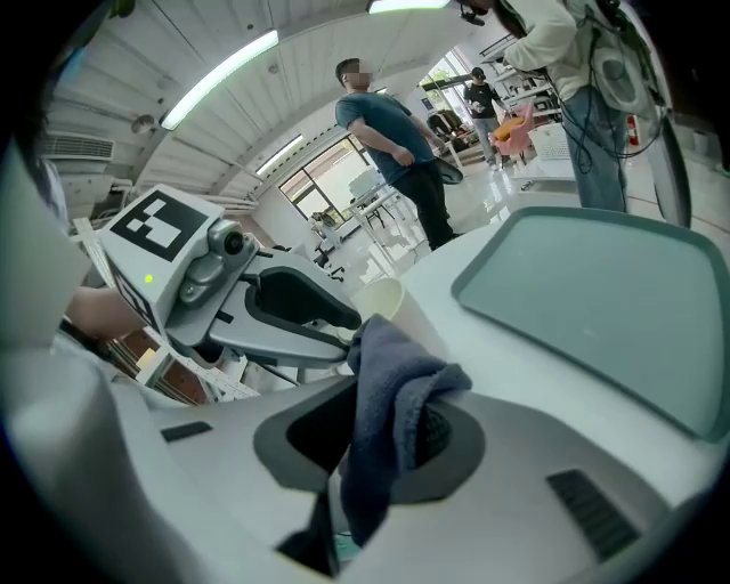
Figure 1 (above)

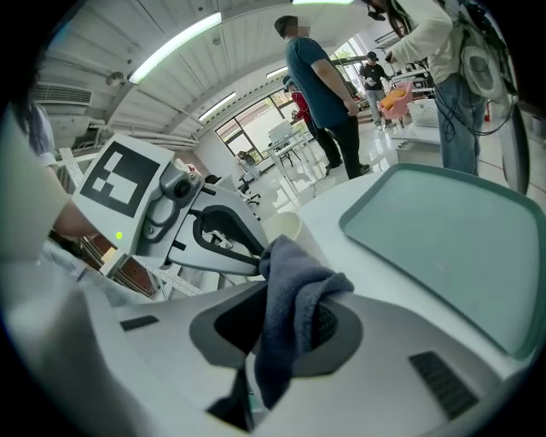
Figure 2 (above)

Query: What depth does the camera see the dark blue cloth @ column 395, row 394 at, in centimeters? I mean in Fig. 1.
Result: 7.6 cm.
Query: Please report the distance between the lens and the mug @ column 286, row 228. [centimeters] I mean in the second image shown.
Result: 18.2 cm.
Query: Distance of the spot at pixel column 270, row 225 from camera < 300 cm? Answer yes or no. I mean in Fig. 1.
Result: No.
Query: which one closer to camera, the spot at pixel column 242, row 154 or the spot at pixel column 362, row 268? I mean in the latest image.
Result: The spot at pixel column 362, row 268.
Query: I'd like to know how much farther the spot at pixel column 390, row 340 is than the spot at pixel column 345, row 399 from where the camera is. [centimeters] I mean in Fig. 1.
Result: 2.6 cm.
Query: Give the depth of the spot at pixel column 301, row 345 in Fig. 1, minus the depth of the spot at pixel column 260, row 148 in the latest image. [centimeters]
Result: -381.7 cm.
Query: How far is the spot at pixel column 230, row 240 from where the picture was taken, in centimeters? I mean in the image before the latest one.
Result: 10.5 cm.
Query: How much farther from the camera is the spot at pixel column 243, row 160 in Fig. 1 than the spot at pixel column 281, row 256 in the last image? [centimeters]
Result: 213.7 cm.
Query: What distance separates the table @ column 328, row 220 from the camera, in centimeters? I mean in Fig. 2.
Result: 25.9 cm.
